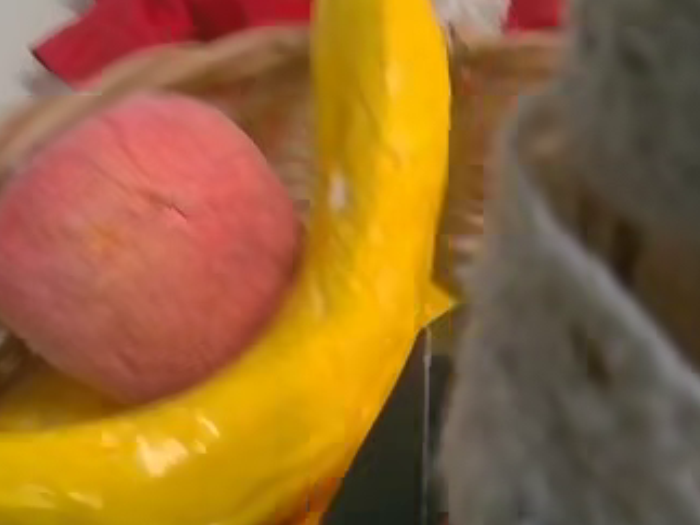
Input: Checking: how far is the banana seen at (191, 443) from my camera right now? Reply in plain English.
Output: The distance between the lens and the banana seen at (191, 443) is 12.4cm.
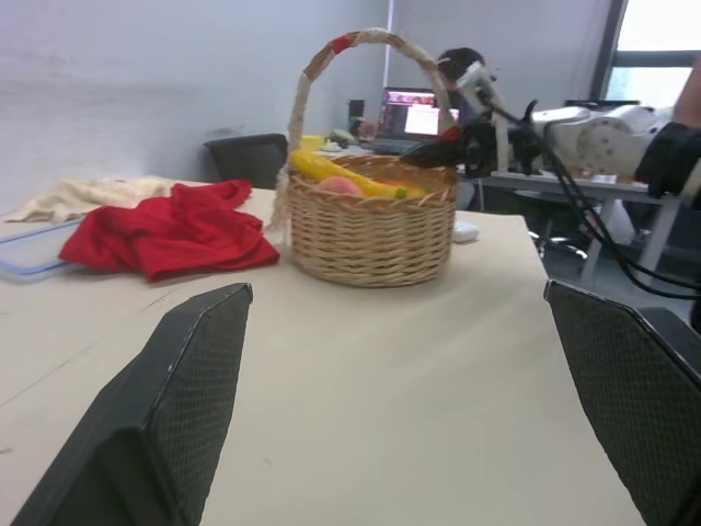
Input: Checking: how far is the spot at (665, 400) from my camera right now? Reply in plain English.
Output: The distance between the lens and the spot at (665, 400) is 6.5cm.
